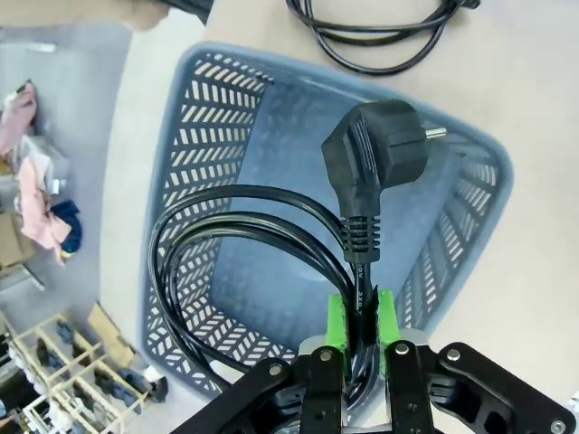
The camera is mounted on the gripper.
Estimate depth: the basket at [209, 117]. Roughly 254 millimeters
What depth would a depth sensor at the camera report for the point at [373, 221]? Roughly 124 millimeters
Which is nearer in depth, the point at [377, 125] or the point at [117, 350]? The point at [377, 125]
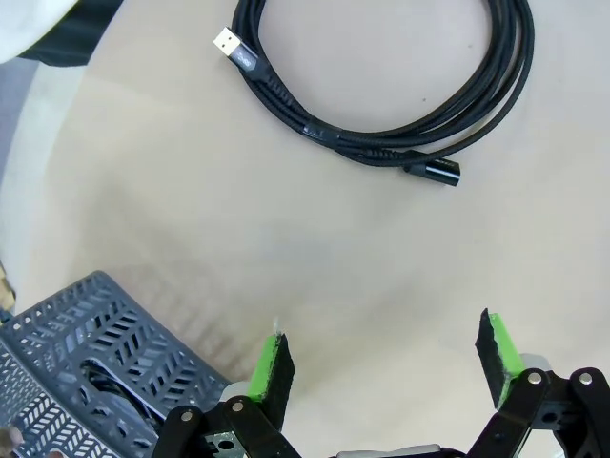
Estimate depth: the point at [37, 97]. Roughly 1204 millimeters
What depth would a depth sensor at the camera report for the point at [176, 426]? Roughly 84 millimeters
Which is nearer in depth, the point at [119, 206] or the point at [42, 313]? The point at [42, 313]
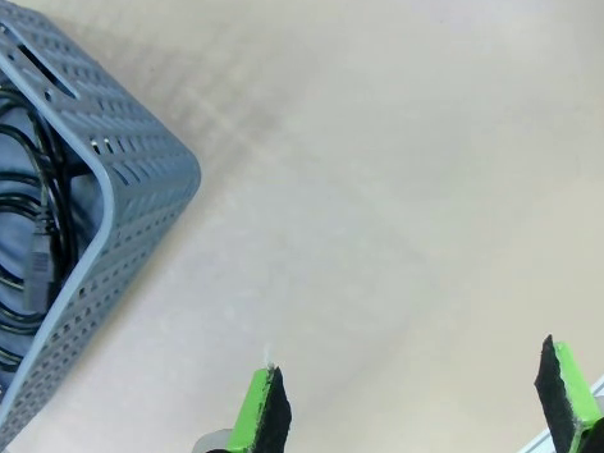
Estimate depth: the point at [280, 37]. Roughly 264 millimeters
What depth would a depth sensor at the camera report for the point at [590, 417]? Roughly 86 millimeters
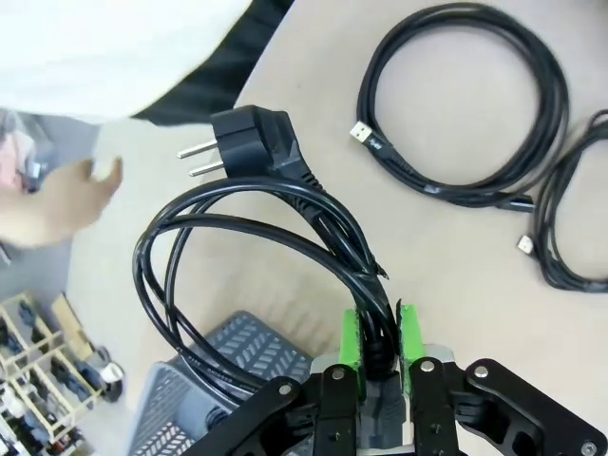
Estimate depth: the point at [284, 41]. Roughly 273 millimeters
What depth would a depth sensor at the camera report for the point at [318, 319]? Roughly 335 millimeters
